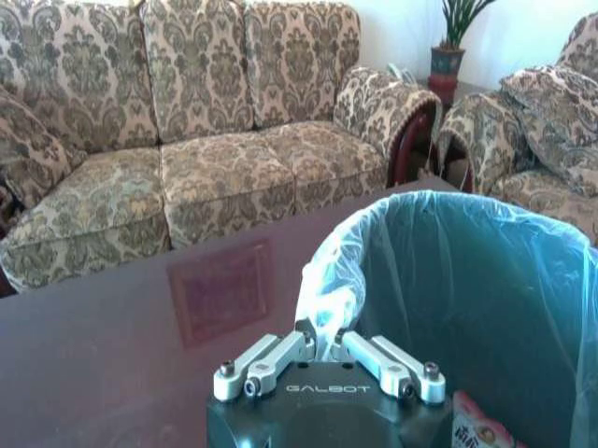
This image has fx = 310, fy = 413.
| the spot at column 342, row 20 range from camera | 75 inches |
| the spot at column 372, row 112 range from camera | 67 inches |
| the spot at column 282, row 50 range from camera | 70 inches |
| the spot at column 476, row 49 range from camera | 112 inches |
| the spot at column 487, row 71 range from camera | 118 inches |
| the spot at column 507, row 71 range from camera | 112 inches |
